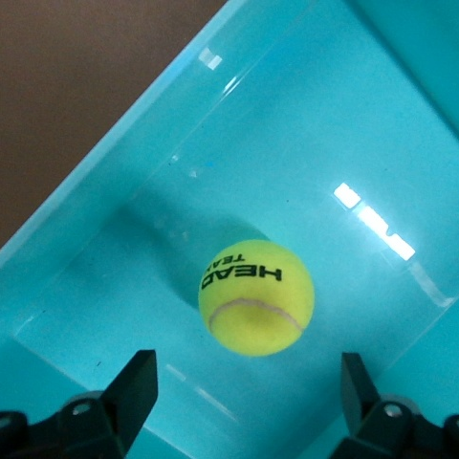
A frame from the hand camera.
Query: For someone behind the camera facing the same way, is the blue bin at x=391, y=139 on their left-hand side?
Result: No.
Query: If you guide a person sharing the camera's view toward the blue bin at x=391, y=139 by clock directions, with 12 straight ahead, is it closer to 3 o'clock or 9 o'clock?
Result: 3 o'clock.
